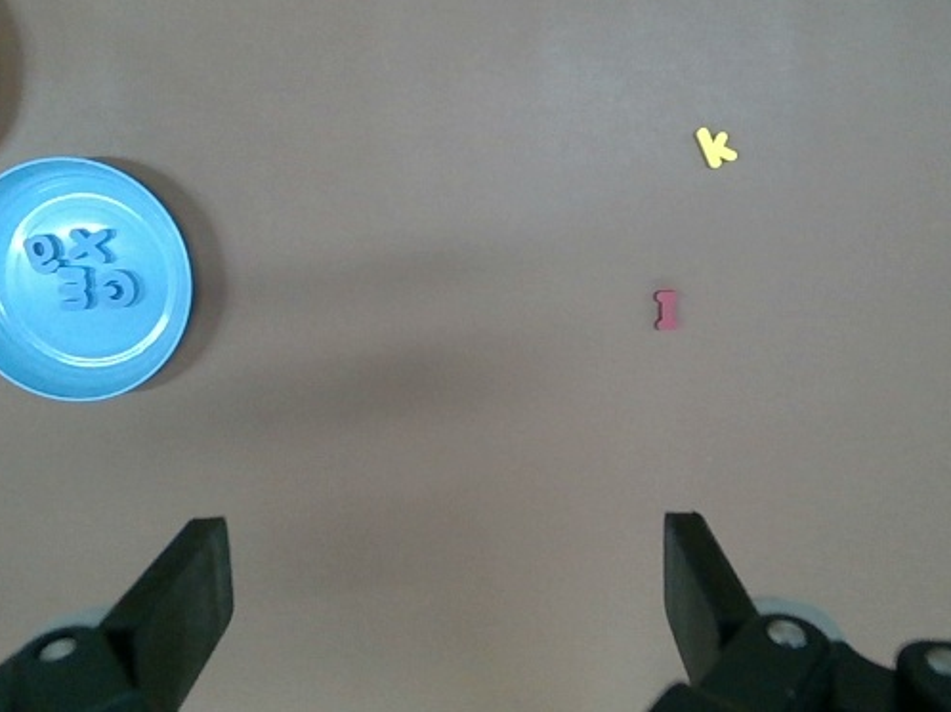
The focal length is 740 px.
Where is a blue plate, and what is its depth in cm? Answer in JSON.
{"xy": [69, 268], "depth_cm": 60.7}
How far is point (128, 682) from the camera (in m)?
0.104
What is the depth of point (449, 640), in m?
0.643
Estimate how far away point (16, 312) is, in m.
0.611
